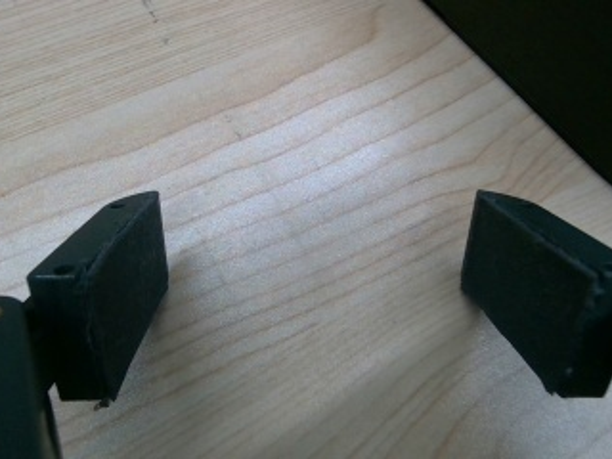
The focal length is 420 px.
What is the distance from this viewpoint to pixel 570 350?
6.9cm

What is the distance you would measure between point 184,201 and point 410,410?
7.4 cm

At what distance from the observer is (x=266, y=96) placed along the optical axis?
0.12 m

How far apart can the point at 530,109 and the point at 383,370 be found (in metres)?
0.09

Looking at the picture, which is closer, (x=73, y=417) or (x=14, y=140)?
(x=73, y=417)

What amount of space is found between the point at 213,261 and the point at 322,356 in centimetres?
3.5

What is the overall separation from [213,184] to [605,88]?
103mm

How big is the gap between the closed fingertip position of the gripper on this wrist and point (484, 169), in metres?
0.05

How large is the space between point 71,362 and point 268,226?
0.186 ft

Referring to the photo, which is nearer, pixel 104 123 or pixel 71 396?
pixel 71 396

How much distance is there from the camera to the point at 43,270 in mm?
58

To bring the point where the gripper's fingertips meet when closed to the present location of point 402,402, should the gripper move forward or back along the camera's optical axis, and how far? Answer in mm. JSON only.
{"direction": "back", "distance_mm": 21}

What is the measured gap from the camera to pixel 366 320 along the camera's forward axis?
98 millimetres

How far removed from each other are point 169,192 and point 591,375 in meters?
0.10

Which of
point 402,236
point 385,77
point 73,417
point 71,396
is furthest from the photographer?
point 385,77

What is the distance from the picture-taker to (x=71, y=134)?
0.12m

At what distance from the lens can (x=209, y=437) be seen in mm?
85

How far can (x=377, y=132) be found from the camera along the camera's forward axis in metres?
0.12

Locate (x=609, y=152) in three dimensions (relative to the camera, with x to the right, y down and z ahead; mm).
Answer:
(80, -21, 113)

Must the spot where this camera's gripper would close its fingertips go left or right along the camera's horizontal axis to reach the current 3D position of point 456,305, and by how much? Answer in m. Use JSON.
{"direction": "right", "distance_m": 0.031}

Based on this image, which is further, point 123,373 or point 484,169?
point 484,169

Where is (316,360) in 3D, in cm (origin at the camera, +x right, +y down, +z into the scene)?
(0.2, 3.0, 9.4)

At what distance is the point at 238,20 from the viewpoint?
13.8cm

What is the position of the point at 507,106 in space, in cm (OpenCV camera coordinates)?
(6.1, -3.8, 12.8)

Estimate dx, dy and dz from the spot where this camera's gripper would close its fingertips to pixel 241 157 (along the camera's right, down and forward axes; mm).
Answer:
(-23, -27, 2)

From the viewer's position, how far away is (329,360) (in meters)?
0.09

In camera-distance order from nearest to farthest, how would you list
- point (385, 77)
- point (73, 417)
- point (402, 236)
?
point (73, 417) < point (402, 236) < point (385, 77)
